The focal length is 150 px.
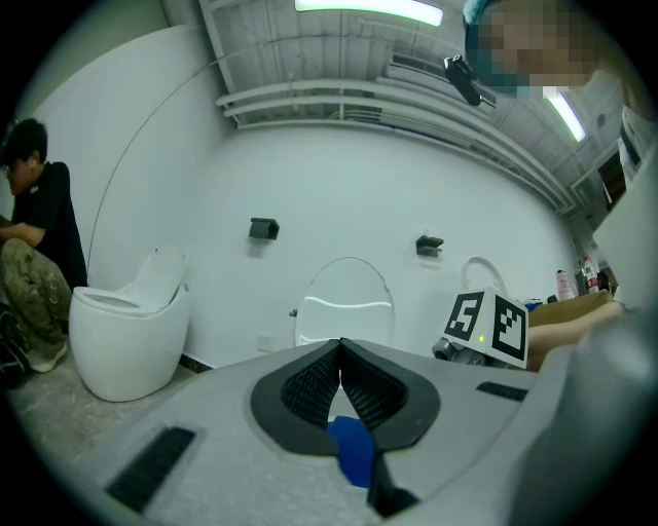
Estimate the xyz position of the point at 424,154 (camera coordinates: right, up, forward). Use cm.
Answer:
(96.4, 115.8, 132.8)

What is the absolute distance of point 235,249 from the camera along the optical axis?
37.58 inches

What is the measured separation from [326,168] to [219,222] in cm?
96.3

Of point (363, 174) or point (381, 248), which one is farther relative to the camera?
point (363, 174)

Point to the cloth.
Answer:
(353, 455)

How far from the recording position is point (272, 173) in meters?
1.18

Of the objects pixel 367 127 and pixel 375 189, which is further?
pixel 367 127

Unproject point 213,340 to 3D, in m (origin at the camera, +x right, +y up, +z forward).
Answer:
(-0.756, -0.491, 0.770)

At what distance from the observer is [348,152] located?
127.3cm

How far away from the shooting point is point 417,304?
0.86 metres

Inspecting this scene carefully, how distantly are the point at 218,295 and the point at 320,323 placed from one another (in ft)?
2.52

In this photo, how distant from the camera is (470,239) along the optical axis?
1.02 metres

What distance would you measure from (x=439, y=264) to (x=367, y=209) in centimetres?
63.6

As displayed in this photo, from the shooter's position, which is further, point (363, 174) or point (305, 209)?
point (363, 174)

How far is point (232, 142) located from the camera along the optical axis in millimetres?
1380

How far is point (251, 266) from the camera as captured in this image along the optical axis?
0.92 m

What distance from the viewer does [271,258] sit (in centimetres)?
93.7

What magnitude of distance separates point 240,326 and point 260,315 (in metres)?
0.15
